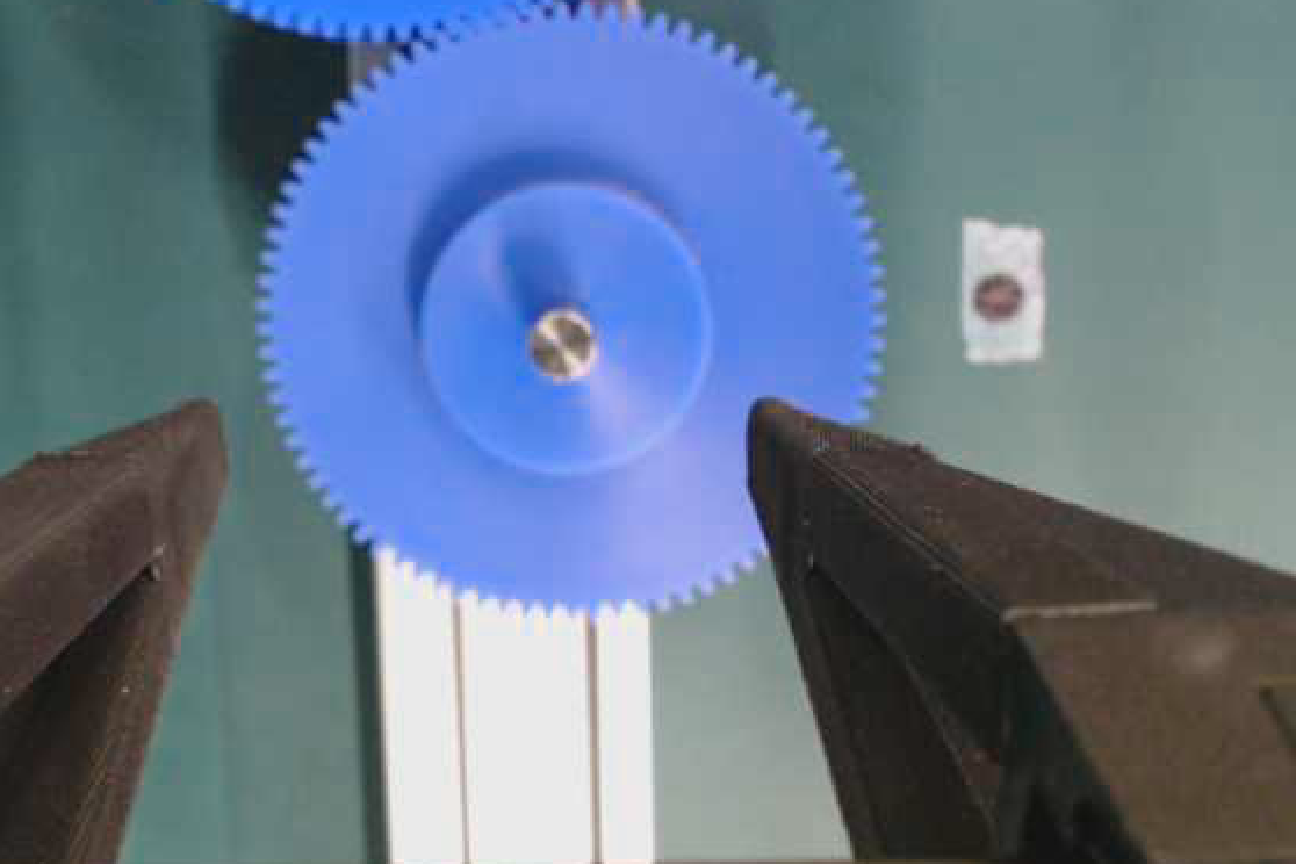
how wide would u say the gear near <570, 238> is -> About 4.7 inches
